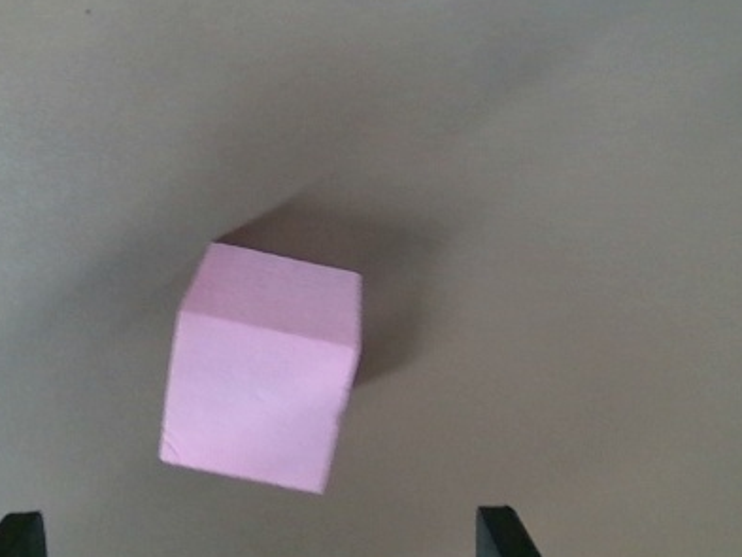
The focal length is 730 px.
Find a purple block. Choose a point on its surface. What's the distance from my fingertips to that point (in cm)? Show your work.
Where the fingertips would meet: pixel (264, 518), depth ≈ 16.4 cm
Purple block: pixel (267, 338), depth ≈ 22.7 cm
Forward = object depth - fingertip depth = 22.7 - 16.4 = 6.3 cm
Right of the fingertips ≈ -0.3 cm
Down from the fingertips ≈ -3.3 cm
Distance = sqrt(forward^2 + right^2 + down^2) = sqrt(6.3^2 + (-0.3)^2 + (-3.3)^2) = 7.1 cm
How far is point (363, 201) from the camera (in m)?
0.28
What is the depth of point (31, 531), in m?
0.14
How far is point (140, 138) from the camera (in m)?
0.27
